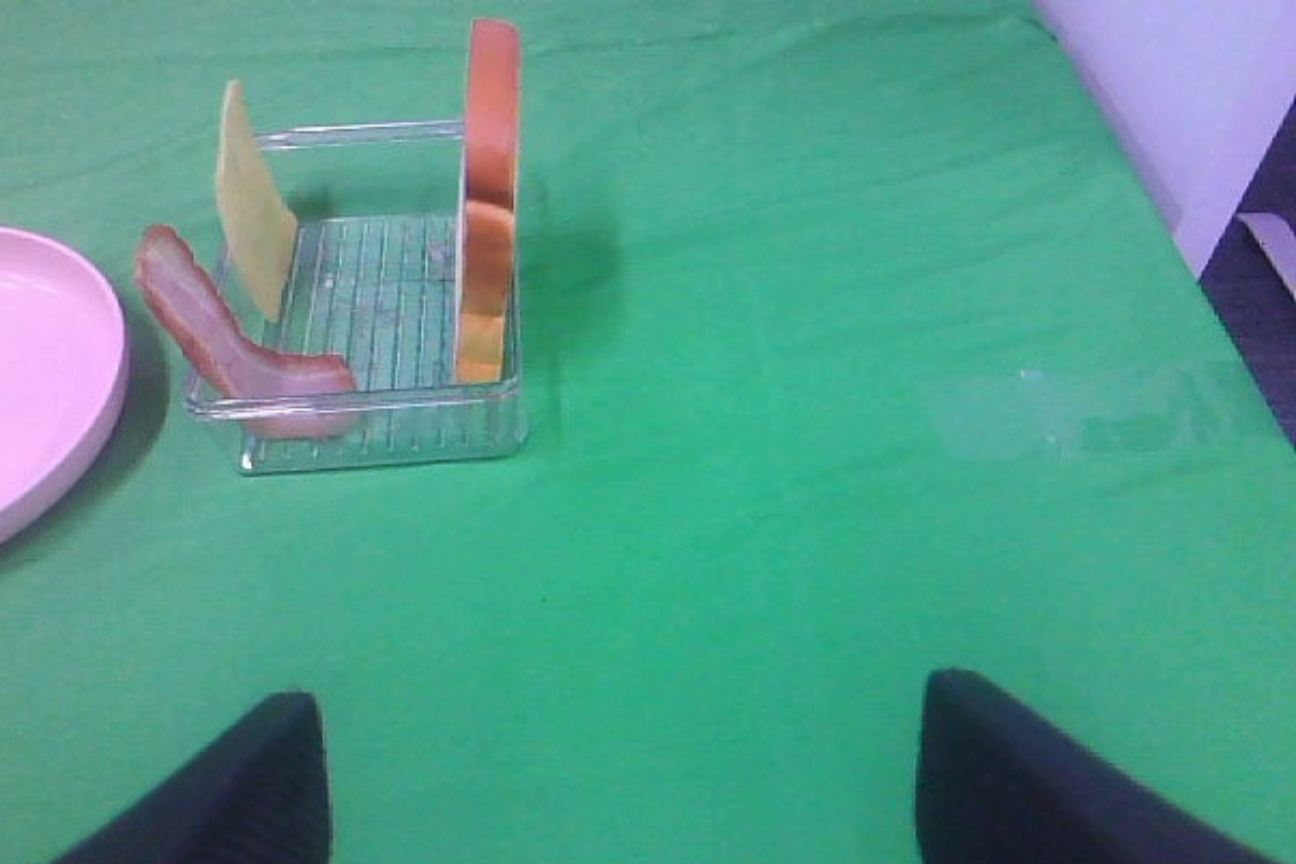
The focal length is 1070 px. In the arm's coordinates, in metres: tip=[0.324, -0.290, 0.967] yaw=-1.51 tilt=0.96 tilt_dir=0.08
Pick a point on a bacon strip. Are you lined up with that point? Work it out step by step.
Bacon strip: at (185, 301)
Where the gripper would land if lowered vertically: below the picture
Error right in the picture ~ -0.166 m
Error up in the picture ~ 0.257 m
Picture right, in the arm's axes = (cos(yaw), sin(yaw)) = (cos(-1.51), sin(-1.51)) = (0.061, -0.998)
Picture up, in the arm's axes = (-sin(yaw), cos(yaw)) = (0.998, 0.061)
Move = error right * picture right + error up * picture up = -0.166 * (0.061, -0.998) + 0.257 * (0.998, 0.061) = (0.246, 0.181) m
New position = tip + move = (0.324, -0.290) + (0.246, 0.181) = (0.570, -0.109) m
Length of the move = sqrt(0.246**2 + 0.181**2) = 0.305 m
Lined up (within 0.02 m)? 0.305 >= 0.02, so no
